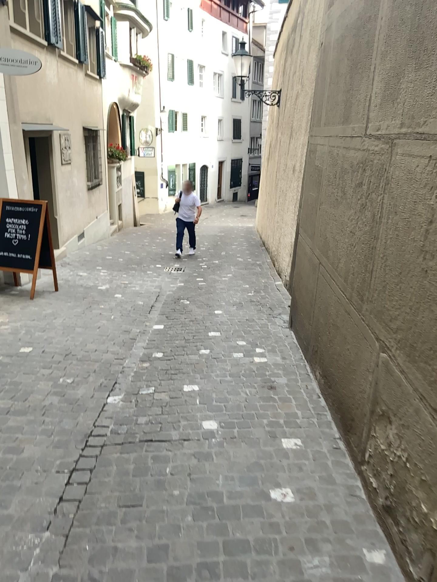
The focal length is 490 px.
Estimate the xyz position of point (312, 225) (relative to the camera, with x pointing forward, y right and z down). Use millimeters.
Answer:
(4172, 810, -513)

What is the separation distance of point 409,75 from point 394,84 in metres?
0.21

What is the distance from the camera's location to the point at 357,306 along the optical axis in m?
2.62

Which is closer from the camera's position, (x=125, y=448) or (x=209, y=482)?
(x=209, y=482)

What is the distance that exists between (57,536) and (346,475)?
137 centimetres

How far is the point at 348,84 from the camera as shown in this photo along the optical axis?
3115 mm

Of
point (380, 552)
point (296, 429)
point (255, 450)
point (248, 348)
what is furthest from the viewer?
point (248, 348)

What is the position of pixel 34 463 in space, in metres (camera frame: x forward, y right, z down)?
(2.47, -0.93, 0.91)

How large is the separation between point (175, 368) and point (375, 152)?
2.19 meters

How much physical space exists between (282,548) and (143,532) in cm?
57

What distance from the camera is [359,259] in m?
2.62

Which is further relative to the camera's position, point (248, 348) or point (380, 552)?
point (248, 348)

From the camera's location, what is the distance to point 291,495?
7.40 feet

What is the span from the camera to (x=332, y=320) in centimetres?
319

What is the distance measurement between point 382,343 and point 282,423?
1024 mm

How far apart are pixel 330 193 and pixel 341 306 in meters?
0.91

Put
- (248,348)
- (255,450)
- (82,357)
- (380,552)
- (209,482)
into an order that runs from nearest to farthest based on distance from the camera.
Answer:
(380,552) → (209,482) → (255,450) → (82,357) → (248,348)

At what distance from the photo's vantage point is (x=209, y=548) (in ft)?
6.31

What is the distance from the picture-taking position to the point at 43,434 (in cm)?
274

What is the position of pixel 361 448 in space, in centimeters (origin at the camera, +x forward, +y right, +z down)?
(236, 70, 79)

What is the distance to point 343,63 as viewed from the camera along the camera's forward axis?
327 cm

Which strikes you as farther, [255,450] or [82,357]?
[82,357]

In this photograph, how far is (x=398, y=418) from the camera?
1.91 m
